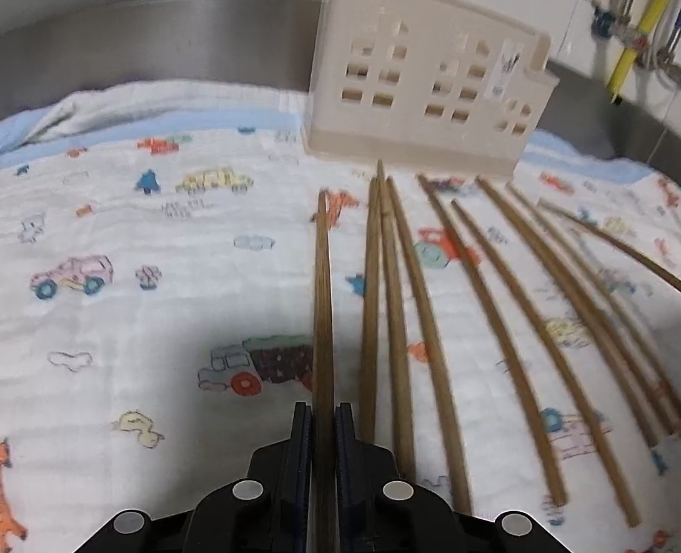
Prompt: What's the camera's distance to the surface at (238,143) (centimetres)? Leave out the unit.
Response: 28.1

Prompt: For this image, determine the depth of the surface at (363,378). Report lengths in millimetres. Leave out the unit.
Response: 160

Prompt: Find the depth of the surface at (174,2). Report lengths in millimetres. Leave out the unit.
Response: 246

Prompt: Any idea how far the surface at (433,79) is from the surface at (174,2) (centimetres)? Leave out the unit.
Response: 22.6

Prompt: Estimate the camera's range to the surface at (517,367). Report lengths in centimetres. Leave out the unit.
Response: 17.7

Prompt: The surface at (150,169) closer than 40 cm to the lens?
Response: yes

